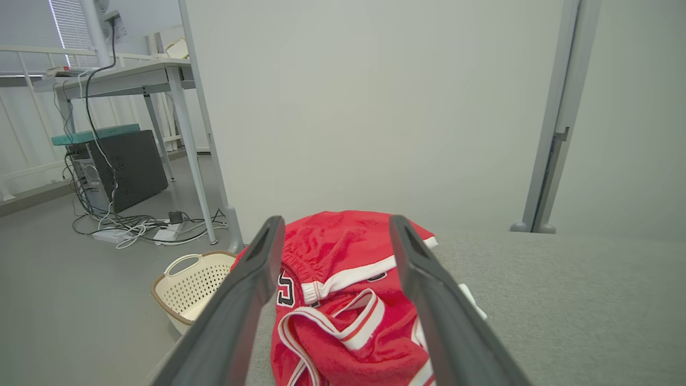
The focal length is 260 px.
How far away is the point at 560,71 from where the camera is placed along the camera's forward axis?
0.572m

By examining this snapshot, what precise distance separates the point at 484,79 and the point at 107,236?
69.84 inches

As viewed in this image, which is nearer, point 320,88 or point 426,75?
point 426,75

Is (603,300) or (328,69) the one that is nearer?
(603,300)

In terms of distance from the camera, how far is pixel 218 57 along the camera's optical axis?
75.2 cm

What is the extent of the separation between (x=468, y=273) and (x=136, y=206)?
1.959 m

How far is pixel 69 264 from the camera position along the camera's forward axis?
1.143 meters

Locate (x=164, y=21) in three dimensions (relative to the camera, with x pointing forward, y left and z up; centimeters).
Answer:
(98.3, 69.7, 72.3)

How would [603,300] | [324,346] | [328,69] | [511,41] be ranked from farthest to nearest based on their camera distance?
[328,69], [511,41], [603,300], [324,346]

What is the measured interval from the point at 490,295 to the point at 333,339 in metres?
0.197

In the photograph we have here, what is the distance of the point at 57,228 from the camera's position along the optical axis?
1.463 m

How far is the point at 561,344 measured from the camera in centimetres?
22.8

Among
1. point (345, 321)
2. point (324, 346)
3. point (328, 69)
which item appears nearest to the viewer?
point (324, 346)

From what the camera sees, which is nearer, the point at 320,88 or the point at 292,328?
the point at 292,328

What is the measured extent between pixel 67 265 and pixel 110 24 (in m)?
1.094

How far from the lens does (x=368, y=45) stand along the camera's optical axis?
2.126 ft

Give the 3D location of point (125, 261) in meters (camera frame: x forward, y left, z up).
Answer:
(1.155, 0.983, -0.249)

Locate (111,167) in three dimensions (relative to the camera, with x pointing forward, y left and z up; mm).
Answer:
(1363, 1241, 209)

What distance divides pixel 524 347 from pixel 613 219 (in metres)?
0.690

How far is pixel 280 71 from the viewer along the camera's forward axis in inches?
28.59

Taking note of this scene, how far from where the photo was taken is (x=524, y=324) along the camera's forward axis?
252 millimetres

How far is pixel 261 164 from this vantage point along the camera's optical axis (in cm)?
85.9

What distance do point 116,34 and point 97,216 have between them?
99.9 cm
